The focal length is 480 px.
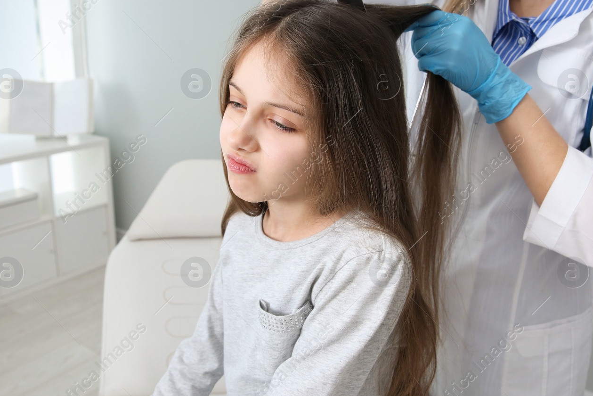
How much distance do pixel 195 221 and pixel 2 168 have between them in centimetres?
149

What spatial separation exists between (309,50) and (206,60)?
1705 mm

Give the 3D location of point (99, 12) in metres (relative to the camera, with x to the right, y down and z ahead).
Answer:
(-1.11, -1.05, 2.66)

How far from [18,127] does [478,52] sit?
231 cm

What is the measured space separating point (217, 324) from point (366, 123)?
47 centimetres

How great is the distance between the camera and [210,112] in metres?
2.32

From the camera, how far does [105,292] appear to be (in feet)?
4.82

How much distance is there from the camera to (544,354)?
2.88ft

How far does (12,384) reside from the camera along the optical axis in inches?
72.4

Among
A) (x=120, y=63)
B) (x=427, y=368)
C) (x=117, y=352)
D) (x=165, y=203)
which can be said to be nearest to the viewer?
(x=427, y=368)

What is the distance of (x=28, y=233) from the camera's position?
240 cm

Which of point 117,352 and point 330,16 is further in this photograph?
point 117,352

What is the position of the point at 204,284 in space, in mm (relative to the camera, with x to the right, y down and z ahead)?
(-286, 267, 1498)

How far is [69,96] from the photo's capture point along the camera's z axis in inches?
98.8

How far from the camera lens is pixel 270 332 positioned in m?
0.74

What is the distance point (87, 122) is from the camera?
257 centimetres

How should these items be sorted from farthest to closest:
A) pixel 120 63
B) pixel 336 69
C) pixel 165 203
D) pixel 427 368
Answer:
pixel 120 63 → pixel 165 203 → pixel 427 368 → pixel 336 69

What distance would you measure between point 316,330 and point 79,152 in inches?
94.2

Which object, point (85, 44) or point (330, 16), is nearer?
point (330, 16)

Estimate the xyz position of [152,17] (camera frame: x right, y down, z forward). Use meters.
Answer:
(-0.73, -0.91, 2.39)

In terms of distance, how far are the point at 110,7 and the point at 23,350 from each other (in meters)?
1.77

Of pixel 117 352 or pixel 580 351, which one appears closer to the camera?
pixel 580 351

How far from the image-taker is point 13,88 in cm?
230
